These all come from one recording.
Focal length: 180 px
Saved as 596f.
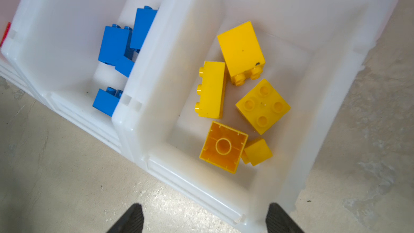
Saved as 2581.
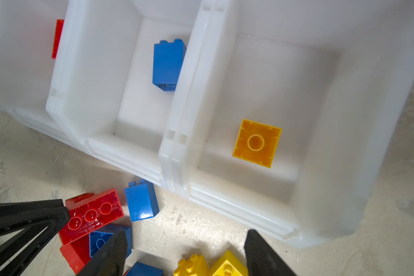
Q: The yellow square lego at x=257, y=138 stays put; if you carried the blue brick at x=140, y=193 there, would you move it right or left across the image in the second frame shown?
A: Right
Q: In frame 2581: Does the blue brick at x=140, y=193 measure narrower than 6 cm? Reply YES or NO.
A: YES
